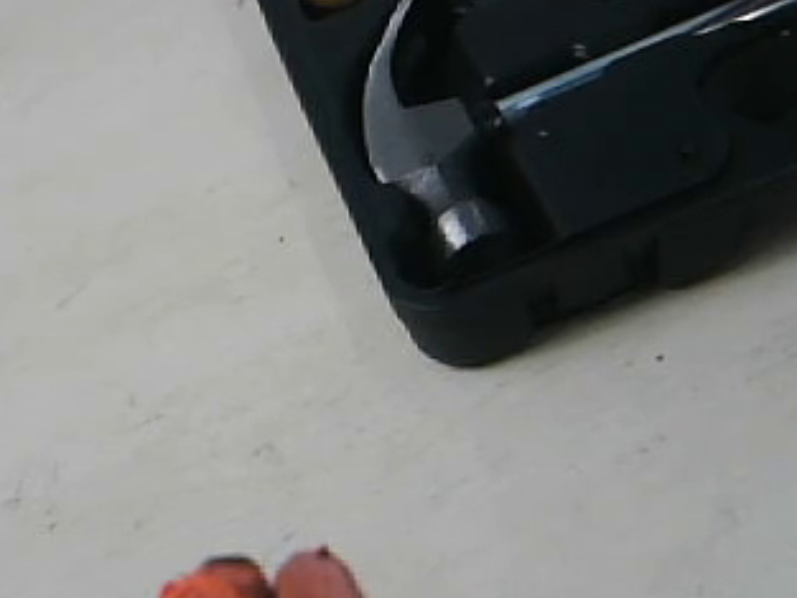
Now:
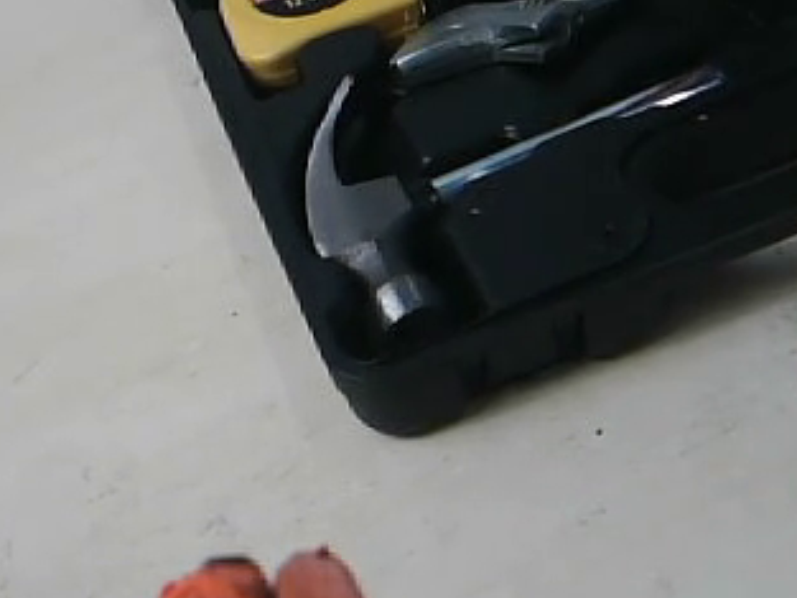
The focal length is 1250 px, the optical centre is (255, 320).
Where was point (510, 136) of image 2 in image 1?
[579, 54]
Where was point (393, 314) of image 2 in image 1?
[456, 241]
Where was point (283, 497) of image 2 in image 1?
[340, 428]
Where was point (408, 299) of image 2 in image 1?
[472, 225]
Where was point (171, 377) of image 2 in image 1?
[224, 306]
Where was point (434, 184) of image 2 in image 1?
[498, 106]
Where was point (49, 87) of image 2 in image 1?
[94, 10]
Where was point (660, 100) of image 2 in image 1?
[739, 16]
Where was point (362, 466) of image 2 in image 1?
[415, 393]
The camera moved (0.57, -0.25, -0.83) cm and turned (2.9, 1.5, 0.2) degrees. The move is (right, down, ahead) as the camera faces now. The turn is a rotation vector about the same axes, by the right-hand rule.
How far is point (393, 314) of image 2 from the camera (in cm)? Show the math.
In image 1: (456, 241)
Lens distortion: small
Corrected for the turn = (456, 241) rotated by (-2.9, -1.5, -0.2) degrees = (422, 304)
Parallax in x = 422 − 393 = 29 px
Pixels from centre = 422 − 255 = 167 px
Depth = (focal length × move right − pixels from centre × move ahead) / parallax = (1250 × 0.57 − 167 × (-0.83)) / 29 = (712.5 − (-138.61)) / 29 = 851.11 / 29 = 29.3 cm
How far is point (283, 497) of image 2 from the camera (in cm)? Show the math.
In image 1: (340, 428)
Lens distortion: small
Corrected for the turn = (340, 428) rotated by (-2.9, -1.5, -0.2) degrees = (308, 492)
Parallax in x = 308 − 283 = 25 px
Pixels from centre = 308 − 255 = 53 px
Depth = (focal length × move right − pixels from centre × move ahead) / parallax = (1250 × 0.57 − 53 × (-0.83)) / 25 = (712.5 − (-43.99)) / 25 = 756.49 / 25 = 30.3 cm
